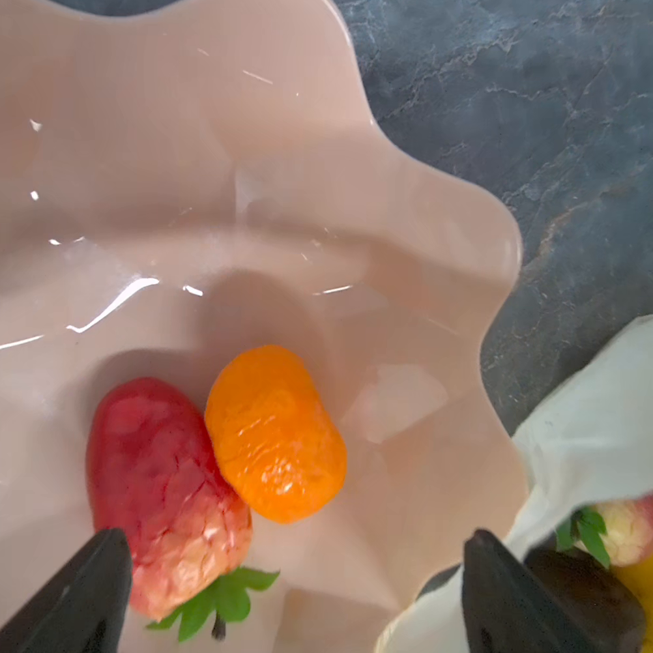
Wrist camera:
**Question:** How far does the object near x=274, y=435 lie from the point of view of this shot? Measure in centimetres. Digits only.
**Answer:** 14.2

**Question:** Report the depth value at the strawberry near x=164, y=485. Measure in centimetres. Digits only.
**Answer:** 14.5

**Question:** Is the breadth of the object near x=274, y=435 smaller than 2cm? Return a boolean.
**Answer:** False

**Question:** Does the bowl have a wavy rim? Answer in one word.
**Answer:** Yes

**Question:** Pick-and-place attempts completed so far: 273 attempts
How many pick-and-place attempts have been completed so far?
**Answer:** 273 attempts

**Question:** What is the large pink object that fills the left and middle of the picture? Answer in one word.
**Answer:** Bowl

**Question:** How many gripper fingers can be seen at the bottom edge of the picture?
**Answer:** Two fingers

